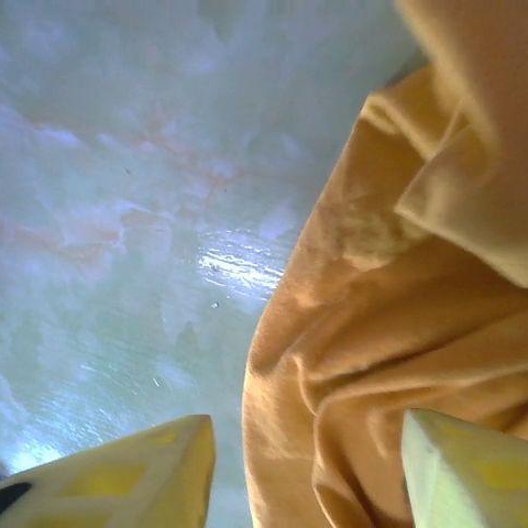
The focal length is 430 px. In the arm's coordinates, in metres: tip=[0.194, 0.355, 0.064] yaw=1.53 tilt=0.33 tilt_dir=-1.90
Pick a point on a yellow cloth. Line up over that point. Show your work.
Yellow cloth: pixel (466, 275)
Spot straight below the gripper: (345, 348)
Gap right in the image ≈ 0.032 m
Gap up in the image ≈ 0.023 m
Image right, in the arm's axes = (cos(yaw), sin(yaw)) = (cos(1.53), sin(1.53)) = (0.041, 0.999)
Image up, in the arm's axes = (-sin(yaw), cos(yaw)) = (-0.999, 0.041)
Move = gap right * image right + gap up * image up = 0.032 * (0.041, 0.999) + 0.023 * (-0.999, 0.041) = (-0.022, 0.033) m
Target = tip + move = (0.194, 0.355) + (-0.022, 0.033) = (0.172, 0.388) m
Distance to move = sqrt((-0.022)^2 + 0.033^2) = 0.040 m
Lined up already (within 0.02 m)? 0.040 >= 0.02, so no
